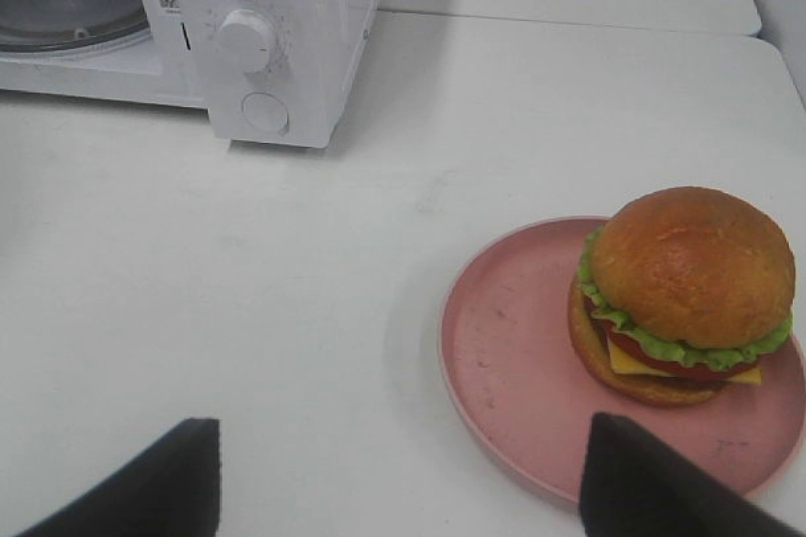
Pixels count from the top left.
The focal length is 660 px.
The left/right gap between the gripper fingers and the burger at <687, 290> measures 15.0cm right.
Centering the tool tip on the pink plate at <508, 372> calls for a sideways translation of 7.1cm right.
